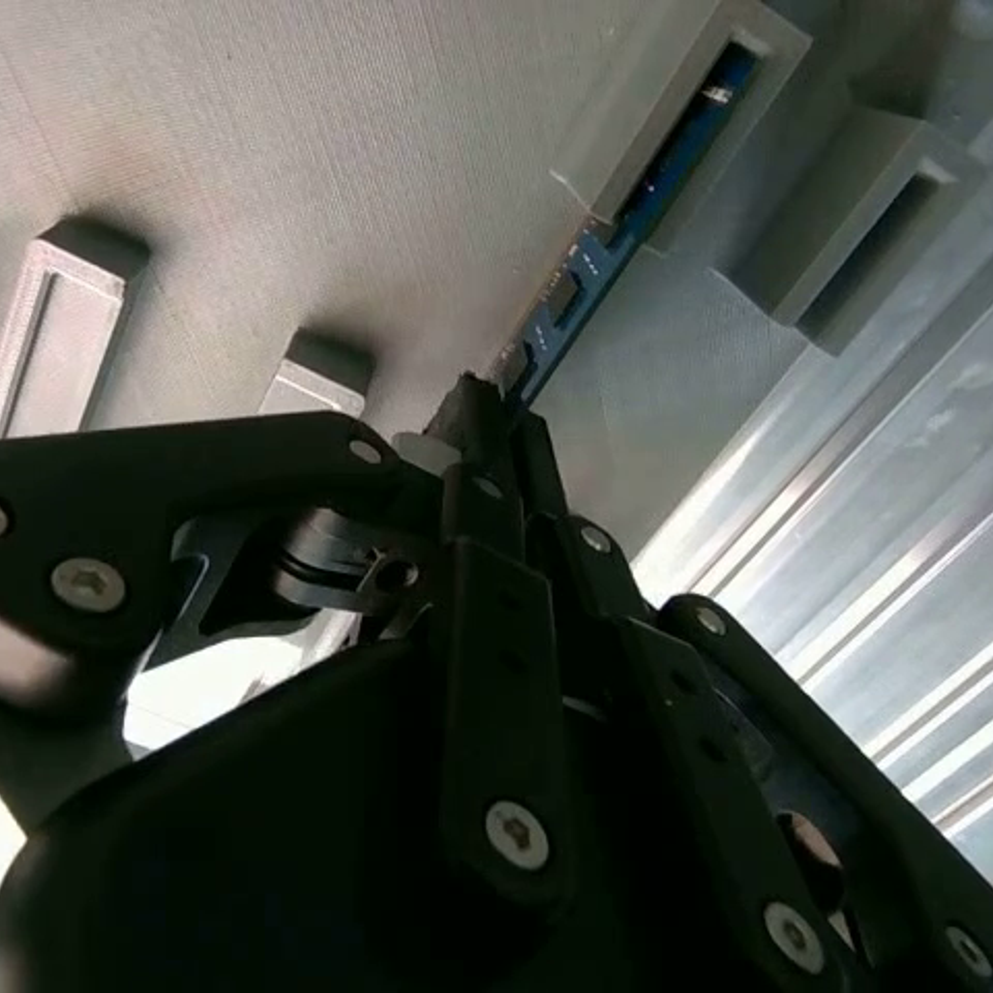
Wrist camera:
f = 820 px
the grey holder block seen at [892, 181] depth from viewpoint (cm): 12
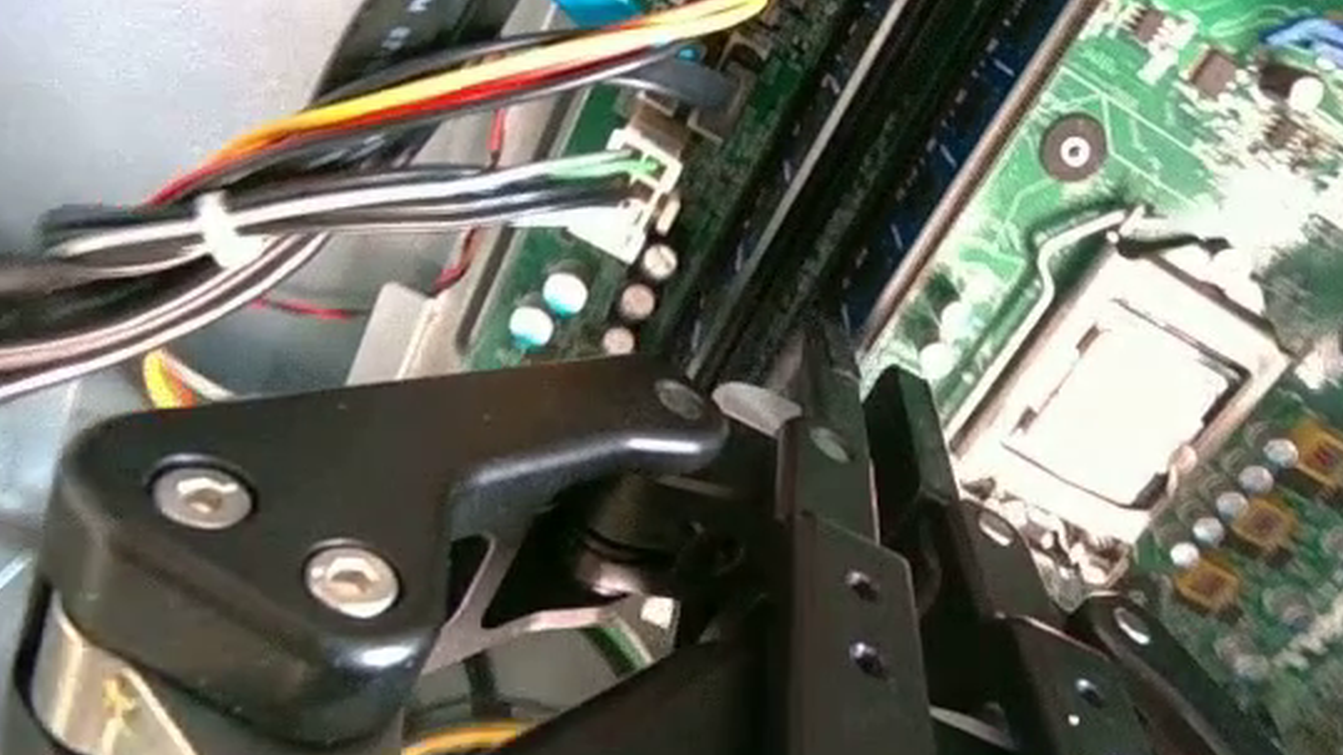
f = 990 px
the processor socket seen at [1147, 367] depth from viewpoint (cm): 19
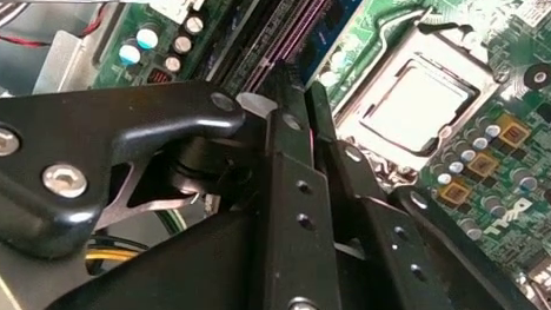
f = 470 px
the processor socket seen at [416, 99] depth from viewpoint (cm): 19
